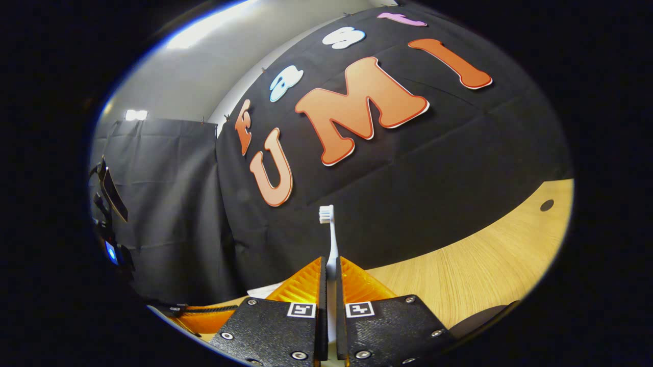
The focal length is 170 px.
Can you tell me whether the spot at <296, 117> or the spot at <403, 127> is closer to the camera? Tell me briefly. Pretty sure it's the spot at <403, 127>.
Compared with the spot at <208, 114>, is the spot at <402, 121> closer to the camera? Yes
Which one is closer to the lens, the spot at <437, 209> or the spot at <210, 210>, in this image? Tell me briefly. The nearer one is the spot at <437, 209>.
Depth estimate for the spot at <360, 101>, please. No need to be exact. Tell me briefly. 41 cm from the camera.
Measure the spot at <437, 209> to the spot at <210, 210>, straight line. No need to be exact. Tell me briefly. They're about 113 cm apart.
